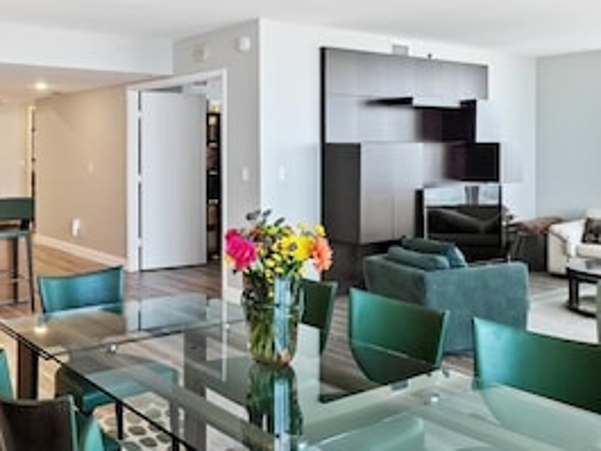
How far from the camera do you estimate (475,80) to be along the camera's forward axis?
8.58 m

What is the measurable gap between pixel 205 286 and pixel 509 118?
14.7ft

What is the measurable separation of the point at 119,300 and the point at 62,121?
6549mm

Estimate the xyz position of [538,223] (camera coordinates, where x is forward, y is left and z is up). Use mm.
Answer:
(8885, -2746, 68)

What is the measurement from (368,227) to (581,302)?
6.46 feet

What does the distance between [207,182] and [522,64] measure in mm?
4313

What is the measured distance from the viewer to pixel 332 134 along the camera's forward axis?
6954 mm

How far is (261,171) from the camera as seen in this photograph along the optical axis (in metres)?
6.39

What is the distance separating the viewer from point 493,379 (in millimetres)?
2542

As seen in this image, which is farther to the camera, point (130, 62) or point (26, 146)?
point (26, 146)

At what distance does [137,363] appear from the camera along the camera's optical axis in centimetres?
259

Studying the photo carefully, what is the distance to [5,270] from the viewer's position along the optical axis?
610 cm

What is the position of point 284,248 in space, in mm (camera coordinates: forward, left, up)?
(2421, 65, -72)

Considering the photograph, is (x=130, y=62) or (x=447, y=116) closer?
(x=130, y=62)

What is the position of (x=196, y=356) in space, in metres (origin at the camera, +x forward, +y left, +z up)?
(2.71, 0.41, -0.50)

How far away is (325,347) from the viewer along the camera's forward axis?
2865 millimetres

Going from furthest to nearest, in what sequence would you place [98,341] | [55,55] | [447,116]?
[447,116] > [55,55] > [98,341]

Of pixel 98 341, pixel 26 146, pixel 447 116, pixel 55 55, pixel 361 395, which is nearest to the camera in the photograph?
pixel 361 395

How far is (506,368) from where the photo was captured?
255cm

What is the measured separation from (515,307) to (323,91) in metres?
2.77

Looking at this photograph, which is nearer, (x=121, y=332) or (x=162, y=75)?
(x=121, y=332)

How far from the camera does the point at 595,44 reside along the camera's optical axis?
8387 millimetres

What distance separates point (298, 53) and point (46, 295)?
408cm
